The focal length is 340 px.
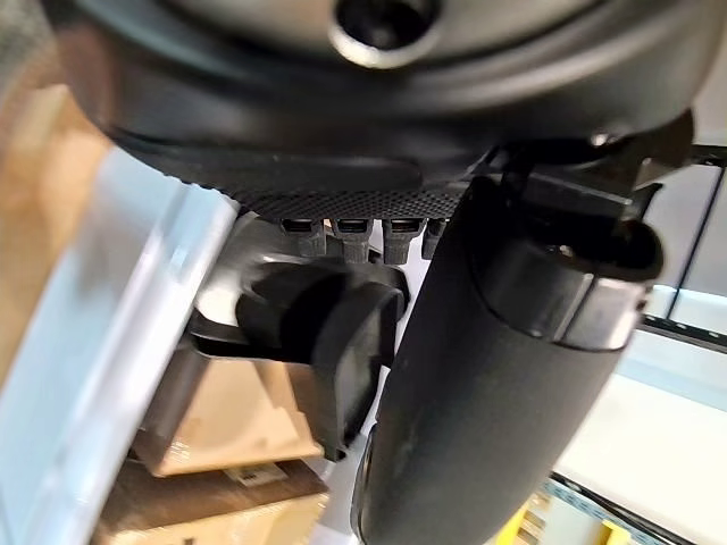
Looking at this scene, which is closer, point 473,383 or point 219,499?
point 473,383

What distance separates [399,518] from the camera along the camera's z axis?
89mm

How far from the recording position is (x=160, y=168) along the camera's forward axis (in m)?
0.062

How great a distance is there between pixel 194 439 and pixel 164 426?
39 millimetres

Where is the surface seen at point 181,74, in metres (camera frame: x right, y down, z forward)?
(-0.027, -0.029, 0.047)

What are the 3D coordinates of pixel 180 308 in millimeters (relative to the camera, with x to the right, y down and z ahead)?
(-148, 17, 257)

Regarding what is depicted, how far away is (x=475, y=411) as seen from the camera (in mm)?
72

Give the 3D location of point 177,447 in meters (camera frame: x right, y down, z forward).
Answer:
(-0.200, 0.161, 0.343)

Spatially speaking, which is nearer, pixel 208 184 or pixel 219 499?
pixel 208 184

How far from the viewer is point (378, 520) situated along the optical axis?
0.091 meters

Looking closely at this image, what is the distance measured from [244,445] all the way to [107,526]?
0.130 metres

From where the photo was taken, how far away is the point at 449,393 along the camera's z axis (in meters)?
0.073

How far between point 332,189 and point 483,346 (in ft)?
0.140

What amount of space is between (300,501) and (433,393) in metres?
0.448

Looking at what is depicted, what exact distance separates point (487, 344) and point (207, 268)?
0.811 feet

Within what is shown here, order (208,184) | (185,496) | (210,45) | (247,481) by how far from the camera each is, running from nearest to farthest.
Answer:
(210,45) → (208,184) → (185,496) → (247,481)

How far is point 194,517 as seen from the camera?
12.91 inches

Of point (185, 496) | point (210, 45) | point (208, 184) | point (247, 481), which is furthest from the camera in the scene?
point (247, 481)

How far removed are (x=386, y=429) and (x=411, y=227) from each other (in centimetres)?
7.1

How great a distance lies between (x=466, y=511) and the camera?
0.084 metres

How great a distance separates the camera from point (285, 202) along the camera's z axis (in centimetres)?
9.2

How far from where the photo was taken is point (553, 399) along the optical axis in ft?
0.221
